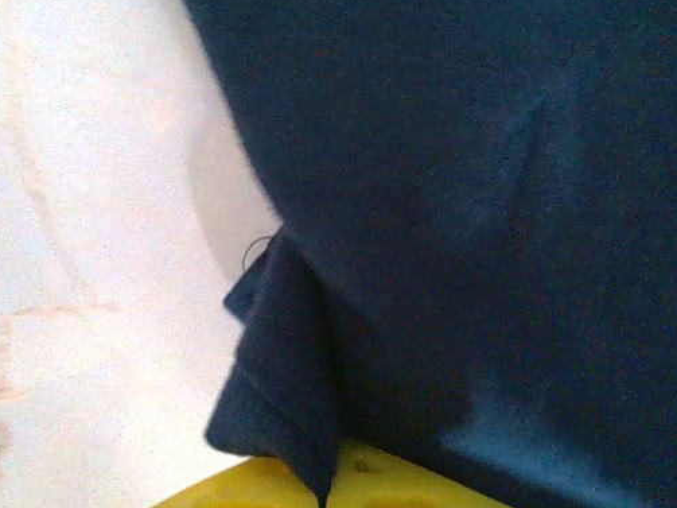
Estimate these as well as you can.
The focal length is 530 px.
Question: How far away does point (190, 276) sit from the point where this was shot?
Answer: About 0.119 m.

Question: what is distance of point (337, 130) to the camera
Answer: About 0.106 m.

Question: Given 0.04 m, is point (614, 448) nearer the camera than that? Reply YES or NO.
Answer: NO.

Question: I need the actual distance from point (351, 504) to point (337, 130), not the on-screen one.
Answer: About 0.069 m.

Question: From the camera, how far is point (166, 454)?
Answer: About 0.123 m.

